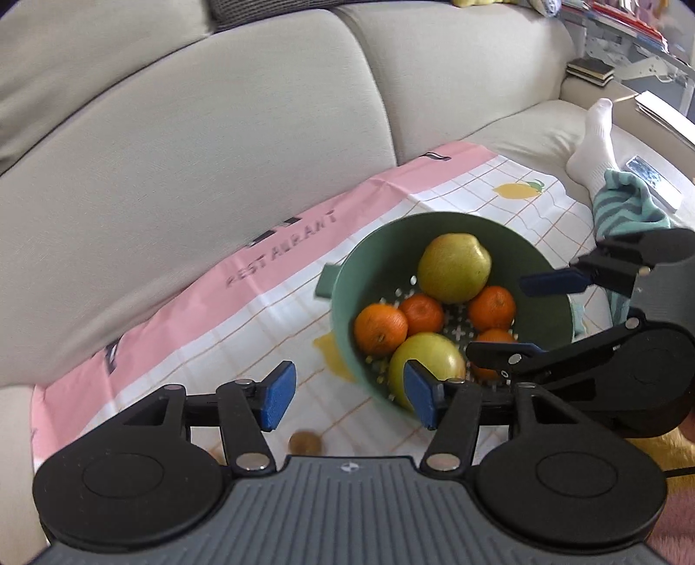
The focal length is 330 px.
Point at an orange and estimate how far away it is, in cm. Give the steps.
Pixel: (380, 328)
Edges: (353, 330), (407, 330)
Apparent span = 407 - 353 = 54 px
True span ≈ 4.5 cm
Distance from the camera = focal length × true span / apparent span = 330 × 4.5 / 54 = 27.5 cm
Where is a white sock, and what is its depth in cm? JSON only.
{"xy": [594, 155], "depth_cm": 40.6}
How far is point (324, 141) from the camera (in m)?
0.44
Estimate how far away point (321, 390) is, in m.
0.28
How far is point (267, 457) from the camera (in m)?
0.06
